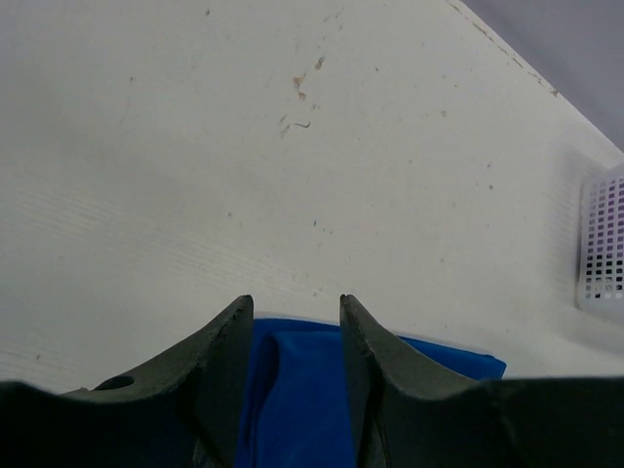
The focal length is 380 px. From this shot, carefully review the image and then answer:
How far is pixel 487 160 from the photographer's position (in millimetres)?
461

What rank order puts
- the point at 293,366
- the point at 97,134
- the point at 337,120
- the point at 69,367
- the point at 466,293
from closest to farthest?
the point at 69,367
the point at 97,134
the point at 293,366
the point at 337,120
the point at 466,293

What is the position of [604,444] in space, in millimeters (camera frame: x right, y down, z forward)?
(23, 17, 30)

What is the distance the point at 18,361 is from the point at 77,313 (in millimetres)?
41

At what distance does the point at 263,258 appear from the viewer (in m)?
0.318

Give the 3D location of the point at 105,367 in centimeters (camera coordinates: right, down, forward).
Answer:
(-14.6, 8.9, 25.8)

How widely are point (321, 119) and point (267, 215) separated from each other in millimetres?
109

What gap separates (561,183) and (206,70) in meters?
0.491

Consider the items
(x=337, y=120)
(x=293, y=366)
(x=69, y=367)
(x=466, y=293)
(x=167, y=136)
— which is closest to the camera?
(x=69, y=367)

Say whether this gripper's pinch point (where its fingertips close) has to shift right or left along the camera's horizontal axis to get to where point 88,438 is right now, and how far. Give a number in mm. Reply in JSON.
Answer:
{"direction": "left", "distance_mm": 18}

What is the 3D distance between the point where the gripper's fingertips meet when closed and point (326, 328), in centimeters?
19.9

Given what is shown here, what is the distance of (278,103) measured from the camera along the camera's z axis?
337 millimetres

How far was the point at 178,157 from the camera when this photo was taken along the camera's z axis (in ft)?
0.963

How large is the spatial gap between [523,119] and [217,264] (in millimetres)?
444

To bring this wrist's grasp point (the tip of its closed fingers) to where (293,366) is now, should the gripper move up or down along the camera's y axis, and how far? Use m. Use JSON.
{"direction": "down", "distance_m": 0.082}

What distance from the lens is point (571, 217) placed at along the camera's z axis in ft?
1.755

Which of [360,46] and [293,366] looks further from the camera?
[360,46]

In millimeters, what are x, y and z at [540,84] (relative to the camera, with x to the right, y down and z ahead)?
(312, -215, 528)

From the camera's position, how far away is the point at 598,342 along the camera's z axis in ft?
1.769

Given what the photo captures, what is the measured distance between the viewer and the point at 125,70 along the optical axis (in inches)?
11.05

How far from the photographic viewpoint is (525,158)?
1.631 ft

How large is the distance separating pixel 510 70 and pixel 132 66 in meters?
0.459

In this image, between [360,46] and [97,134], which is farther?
[360,46]

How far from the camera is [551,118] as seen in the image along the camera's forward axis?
53.4 centimetres

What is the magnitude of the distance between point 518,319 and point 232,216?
0.370 meters

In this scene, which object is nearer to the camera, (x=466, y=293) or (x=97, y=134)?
(x=97, y=134)

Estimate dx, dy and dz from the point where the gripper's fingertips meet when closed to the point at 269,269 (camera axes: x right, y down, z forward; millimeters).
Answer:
(-33, 3, 171)
